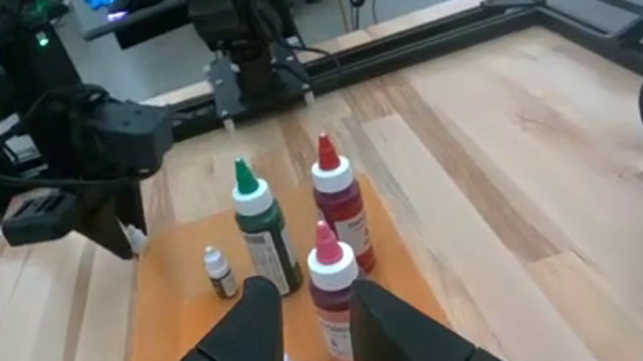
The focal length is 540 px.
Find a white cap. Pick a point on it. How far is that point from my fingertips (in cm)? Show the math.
Where the fingertips would meet: at (317, 300), depth ≈ 10.9 cm
White cap: at (334, 276), depth ≈ 30.4 cm
Forward = object depth - fingertip depth = 30.4 - 10.9 = 19.5 cm
Right of the fingertips ≈ 2.9 cm
Down from the fingertips ≈ 2.0 cm
Straight-line distance = √(forward² + right² + down²) = √(19.5² + 2.9² + 2.0²) = 19.8 cm
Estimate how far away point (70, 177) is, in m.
0.425
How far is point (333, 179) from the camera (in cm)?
38.0
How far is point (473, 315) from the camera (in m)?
0.371
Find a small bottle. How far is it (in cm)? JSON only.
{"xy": [259, 218], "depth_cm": 39.0}
